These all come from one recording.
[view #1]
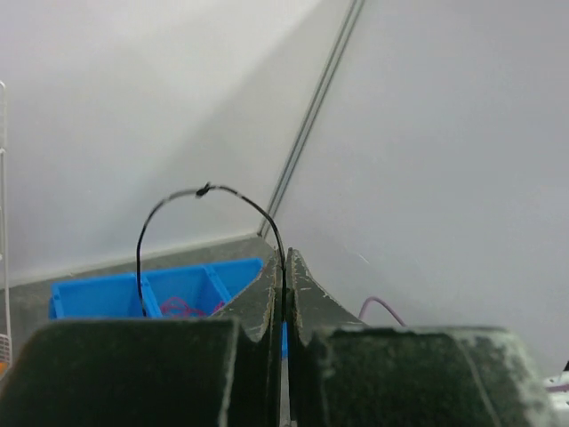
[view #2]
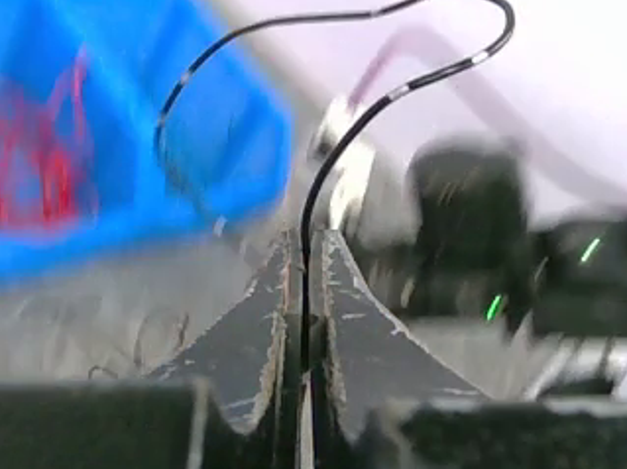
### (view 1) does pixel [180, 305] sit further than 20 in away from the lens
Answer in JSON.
{"value": true}

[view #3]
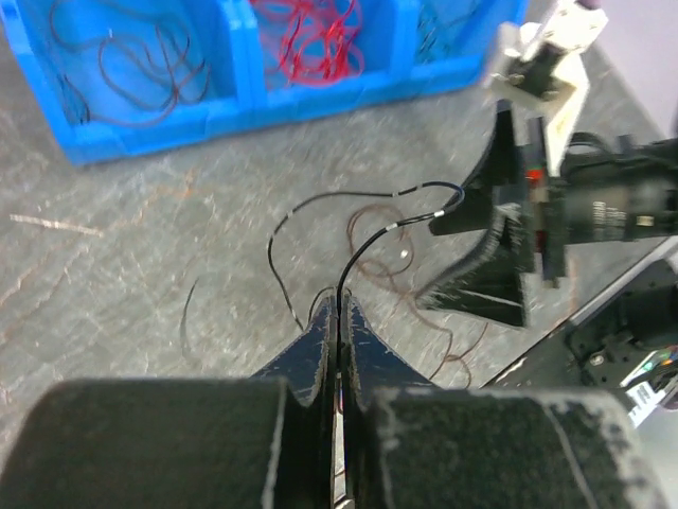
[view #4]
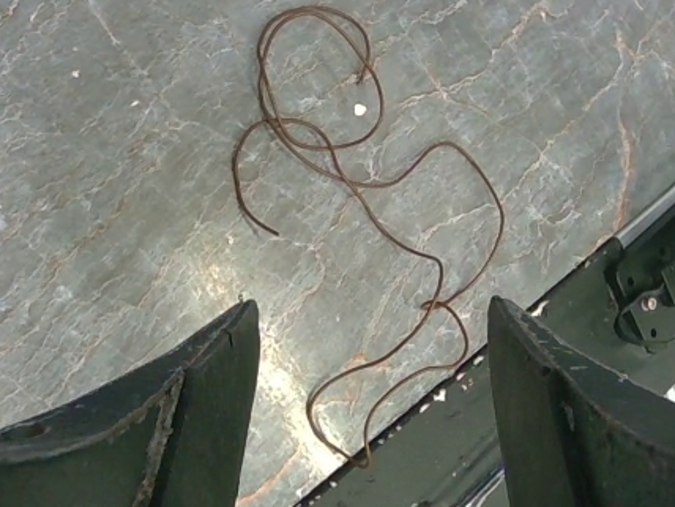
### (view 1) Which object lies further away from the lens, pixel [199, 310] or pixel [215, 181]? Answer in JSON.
{"value": "pixel [215, 181]"}

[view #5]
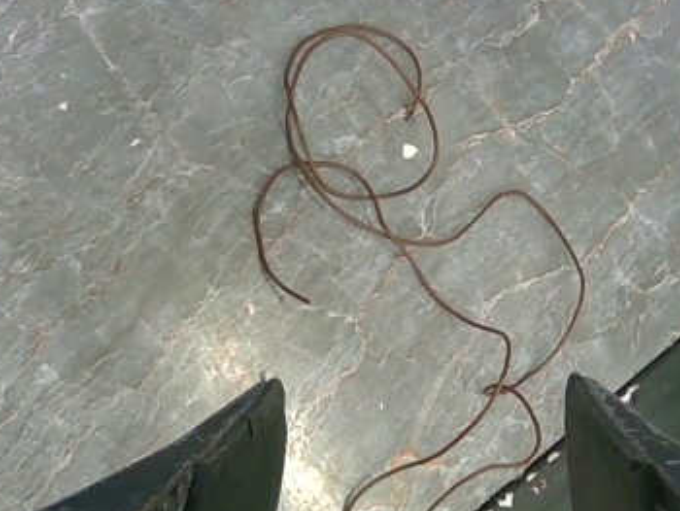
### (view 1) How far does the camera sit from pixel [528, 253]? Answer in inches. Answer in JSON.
{"value_in": 28.4}

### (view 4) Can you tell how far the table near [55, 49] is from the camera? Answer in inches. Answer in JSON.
{"value_in": 10.4}

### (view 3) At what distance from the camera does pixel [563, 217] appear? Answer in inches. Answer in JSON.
{"value_in": 9.0}

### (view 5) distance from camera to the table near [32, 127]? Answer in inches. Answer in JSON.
{"value_in": 10.9}

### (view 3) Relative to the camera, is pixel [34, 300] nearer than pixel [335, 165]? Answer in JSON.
{"value": true}

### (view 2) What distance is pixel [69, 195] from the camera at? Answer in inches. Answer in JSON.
{"value_in": 24.3}

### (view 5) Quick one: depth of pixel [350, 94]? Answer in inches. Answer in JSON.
{"value_in": 12.8}

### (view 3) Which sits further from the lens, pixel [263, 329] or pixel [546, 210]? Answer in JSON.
{"value": "pixel [263, 329]"}

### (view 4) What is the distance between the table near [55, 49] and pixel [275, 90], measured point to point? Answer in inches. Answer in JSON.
{"value_in": 3.8}

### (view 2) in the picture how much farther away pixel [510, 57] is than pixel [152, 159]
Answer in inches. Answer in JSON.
{"value_in": 10.4}

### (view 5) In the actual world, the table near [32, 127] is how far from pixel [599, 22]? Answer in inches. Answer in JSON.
{"value_in": 10.8}

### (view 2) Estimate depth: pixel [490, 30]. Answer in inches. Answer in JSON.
{"value_in": 32.7}

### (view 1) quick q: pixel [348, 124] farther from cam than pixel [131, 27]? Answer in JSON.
{"value": true}

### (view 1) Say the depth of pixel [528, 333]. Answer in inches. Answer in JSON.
{"value_in": 28.9}

